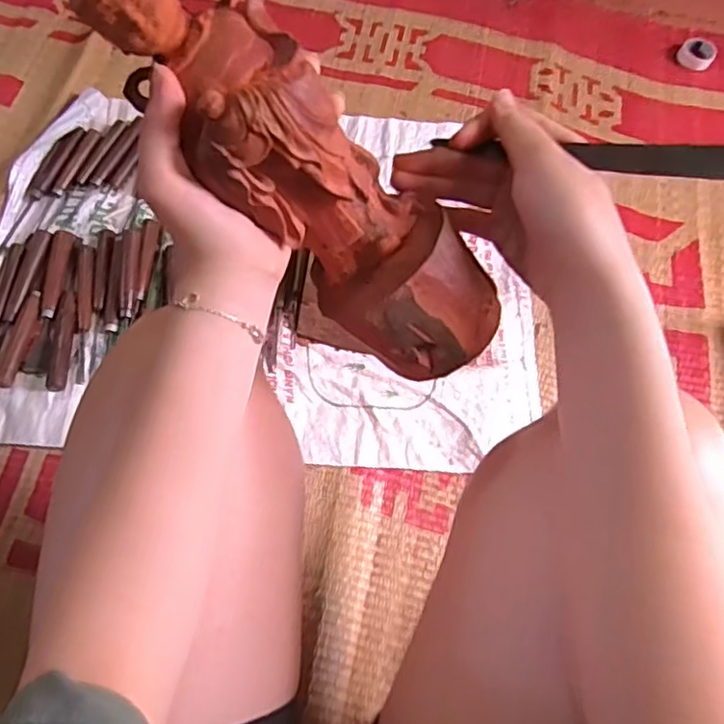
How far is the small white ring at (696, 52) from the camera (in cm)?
93.3
